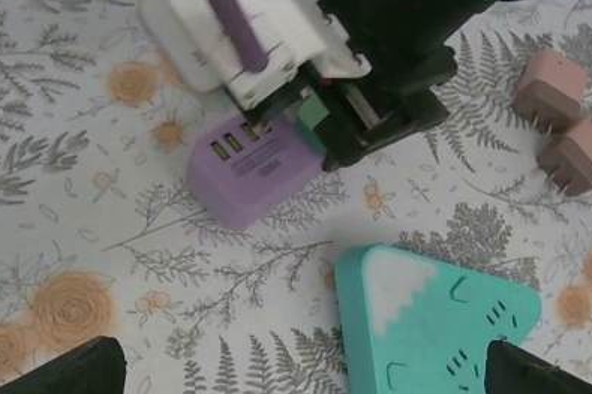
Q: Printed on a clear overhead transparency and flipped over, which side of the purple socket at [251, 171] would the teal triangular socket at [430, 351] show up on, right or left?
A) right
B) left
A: B
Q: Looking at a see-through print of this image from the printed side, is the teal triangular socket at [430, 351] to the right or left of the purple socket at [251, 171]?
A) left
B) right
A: B
